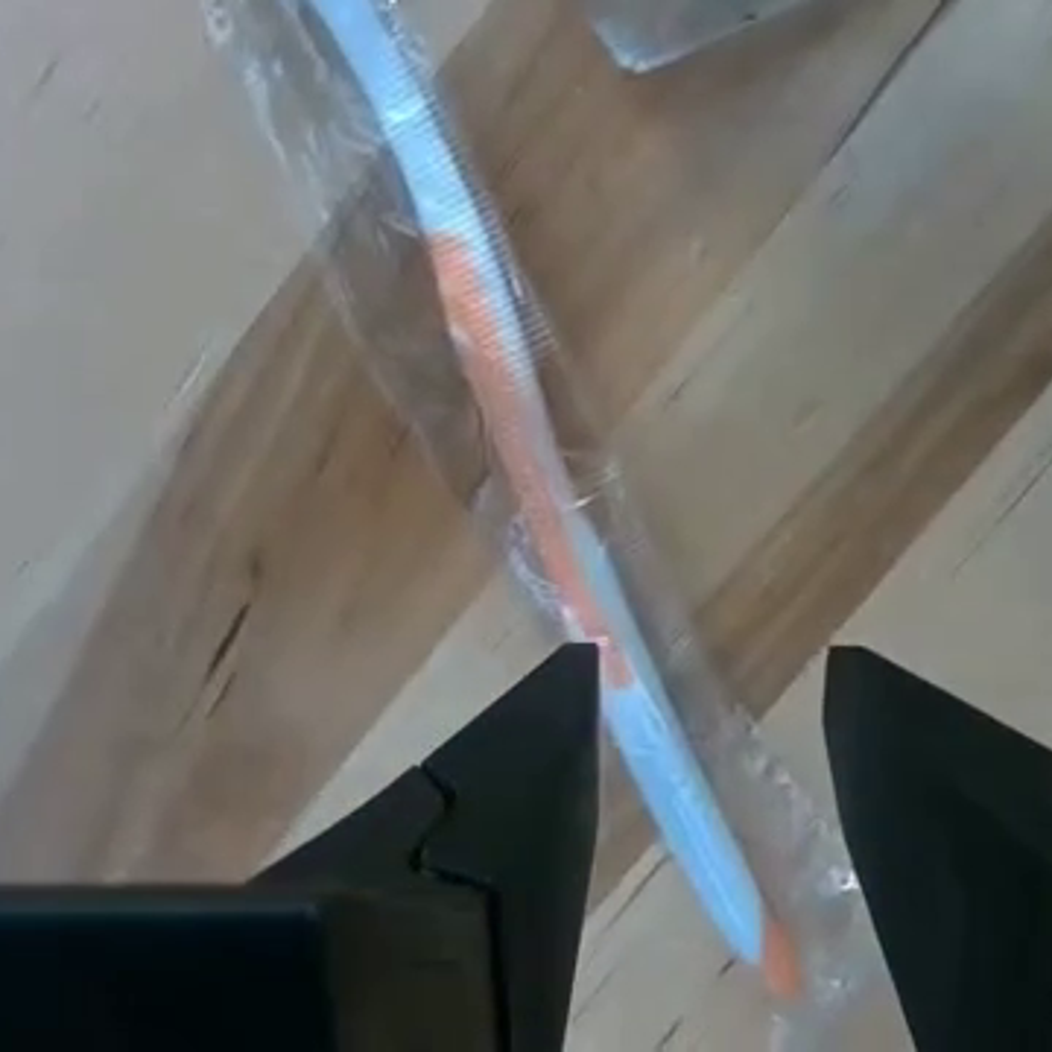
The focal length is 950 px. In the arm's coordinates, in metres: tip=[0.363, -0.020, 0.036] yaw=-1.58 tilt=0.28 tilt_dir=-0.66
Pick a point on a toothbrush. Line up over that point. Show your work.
Toothbrush: pixel (498, 337)
Going straight down, the gripper lands at: (660, 639)
Offset right in the image ≈ -0.023 m
Offset up in the image ≈ 0.042 m
Image right, in the arm's axes = (cos(yaw), sin(yaw)) = (cos(-1.58), sin(-1.58)) = (-0.009, -1.000)
Image up, in the arm's axes = (-sin(yaw), cos(yaw)) = (1.000, -0.009)
Move = offset right * image right + offset up * image up = -0.023 * (-0.009, -1.000) + 0.042 * (1.000, -0.009) = (0.042, 0.023) m
New position = tip + move = (0.363, -0.020) + (0.042, 0.023) = (0.405, 0.003) m
Length of the move = sqrt(0.042^2 + 0.023^2) = 0.048 m
Lined up to begin with (within 0.02 m)? 0.048 >= 0.02, so no
